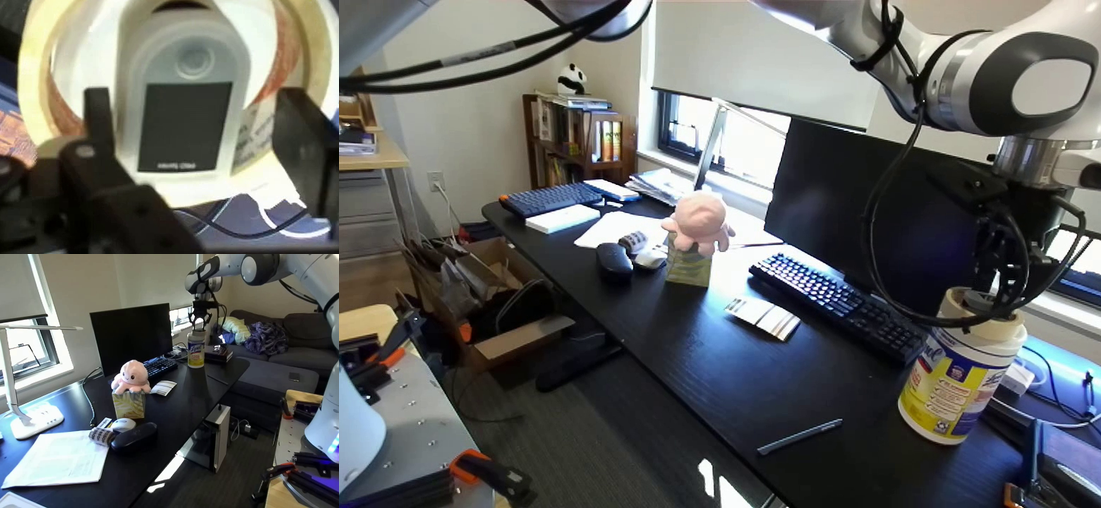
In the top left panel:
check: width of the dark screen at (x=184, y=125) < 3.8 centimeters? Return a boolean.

true

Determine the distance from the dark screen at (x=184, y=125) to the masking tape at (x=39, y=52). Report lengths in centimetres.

4.9 centimeters

